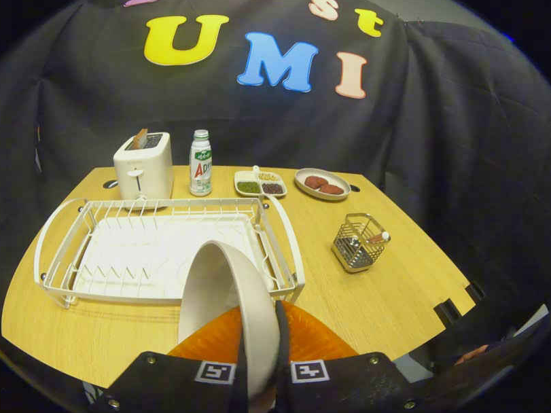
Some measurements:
**Question:** Figure out the depth difference between the counter at (x=390, y=290) and the closer point (x=235, y=356)
[inches] Roughly is fine.
**Answer:** About 12 inches

**Question:** Checking: how far is the dish at (x=322, y=183) from my camera right now? [inches] Roughly is fine.
**Answer:** About 29 inches

**Question:** between point (x=109, y=279) and point (x=276, y=64) which is further from camera
**Answer:** Point (x=276, y=64)

**Question:** Tell me how far it is between point (x=276, y=64) and the dish at (x=322, y=183). [inches] Roughly is fine.
**Answer:** About 24 inches

**Question:** Give me the depth of point (x=404, y=312). [inches] Roughly is fine.
**Answer:** About 13 inches

